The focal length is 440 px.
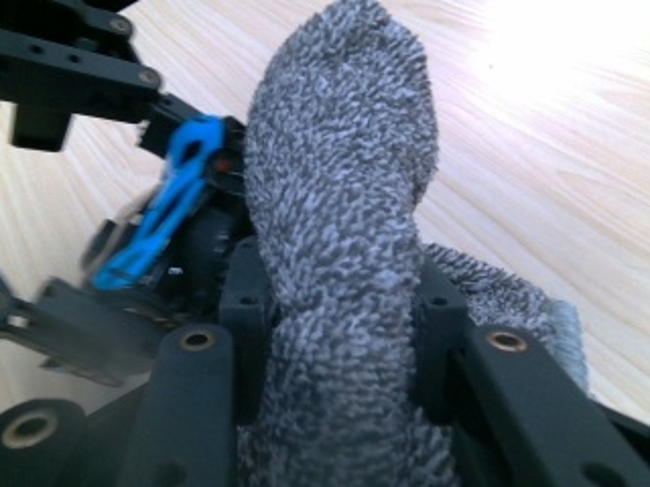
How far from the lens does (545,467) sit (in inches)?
1.94

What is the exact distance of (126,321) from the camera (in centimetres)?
10.7

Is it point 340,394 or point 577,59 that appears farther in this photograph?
point 577,59

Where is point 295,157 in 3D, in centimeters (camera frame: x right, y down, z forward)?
(-0.6, -1.7, 8.4)

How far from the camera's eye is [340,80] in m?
0.088

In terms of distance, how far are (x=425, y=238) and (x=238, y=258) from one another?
0.173 metres

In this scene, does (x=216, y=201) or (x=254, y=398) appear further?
(x=216, y=201)

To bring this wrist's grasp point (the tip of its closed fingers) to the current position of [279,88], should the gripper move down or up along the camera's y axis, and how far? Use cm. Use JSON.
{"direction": "up", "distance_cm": 3.8}

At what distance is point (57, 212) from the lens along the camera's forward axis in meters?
0.296

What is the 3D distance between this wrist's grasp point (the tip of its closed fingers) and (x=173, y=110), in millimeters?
77

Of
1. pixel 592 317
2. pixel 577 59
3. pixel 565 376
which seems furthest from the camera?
pixel 577 59

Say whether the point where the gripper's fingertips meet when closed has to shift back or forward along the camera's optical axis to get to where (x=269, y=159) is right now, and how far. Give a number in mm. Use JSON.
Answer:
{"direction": "back", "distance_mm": 25}

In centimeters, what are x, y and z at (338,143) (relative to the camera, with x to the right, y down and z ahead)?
(0.2, -1.9, 8.4)

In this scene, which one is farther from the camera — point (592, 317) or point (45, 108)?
point (592, 317)

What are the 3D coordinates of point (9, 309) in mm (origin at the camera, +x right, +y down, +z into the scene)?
(-71, 15, 93)

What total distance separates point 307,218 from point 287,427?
0.036 meters

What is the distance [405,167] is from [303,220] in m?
0.022

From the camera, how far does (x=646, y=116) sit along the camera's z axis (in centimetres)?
26.9

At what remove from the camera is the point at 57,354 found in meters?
0.104

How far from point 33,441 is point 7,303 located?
5.7cm

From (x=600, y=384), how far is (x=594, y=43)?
23.0cm

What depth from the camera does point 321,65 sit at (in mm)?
90

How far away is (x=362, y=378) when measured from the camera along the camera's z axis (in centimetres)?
7.2

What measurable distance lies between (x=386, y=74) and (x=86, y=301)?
86 millimetres

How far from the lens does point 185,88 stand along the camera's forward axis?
13.72 inches

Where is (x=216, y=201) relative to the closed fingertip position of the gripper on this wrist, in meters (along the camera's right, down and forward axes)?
(-0.030, -0.018, 0.011)

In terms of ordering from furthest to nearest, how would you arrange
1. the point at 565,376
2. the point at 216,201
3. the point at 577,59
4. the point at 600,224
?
the point at 577,59
the point at 600,224
the point at 216,201
the point at 565,376
